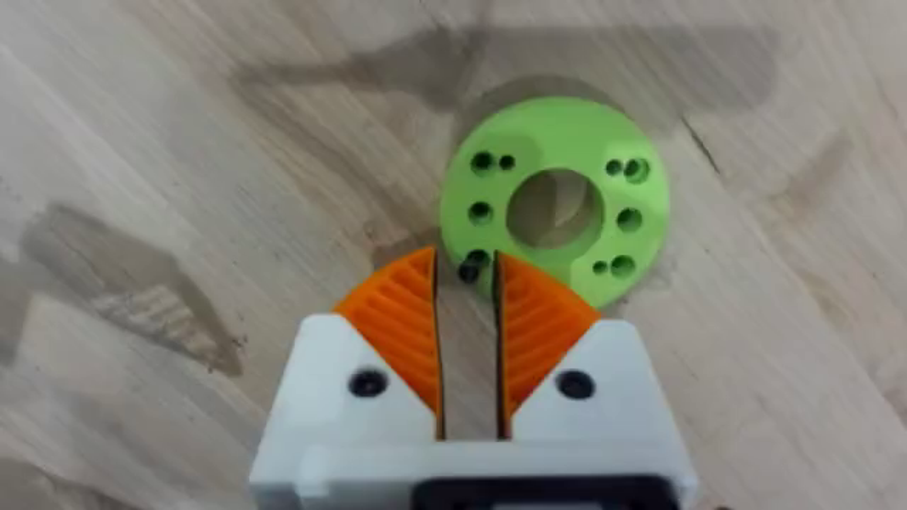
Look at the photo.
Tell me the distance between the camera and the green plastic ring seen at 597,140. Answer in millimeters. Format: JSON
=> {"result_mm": 191}
